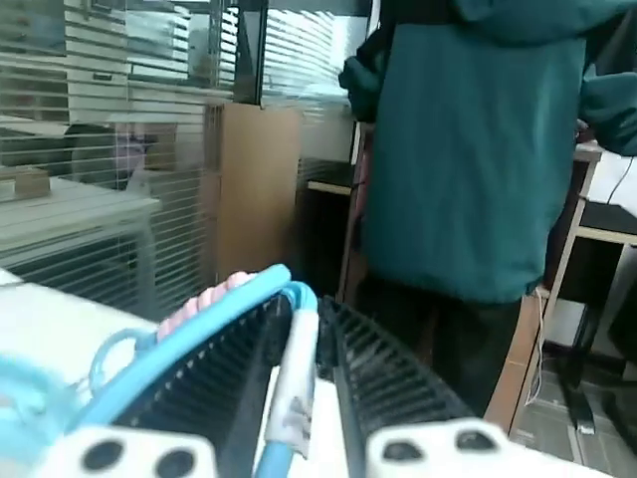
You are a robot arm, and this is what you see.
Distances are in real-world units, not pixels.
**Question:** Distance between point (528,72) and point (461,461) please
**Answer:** 78.5 centimetres.

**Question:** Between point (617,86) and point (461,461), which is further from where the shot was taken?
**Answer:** Point (617,86).

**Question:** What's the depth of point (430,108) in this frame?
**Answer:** 81.0 centimetres.

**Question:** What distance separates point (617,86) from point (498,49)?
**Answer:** 19.3 centimetres.

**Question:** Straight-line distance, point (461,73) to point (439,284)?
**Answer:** 38.0 centimetres.

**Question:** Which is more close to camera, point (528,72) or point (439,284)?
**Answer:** Point (528,72).

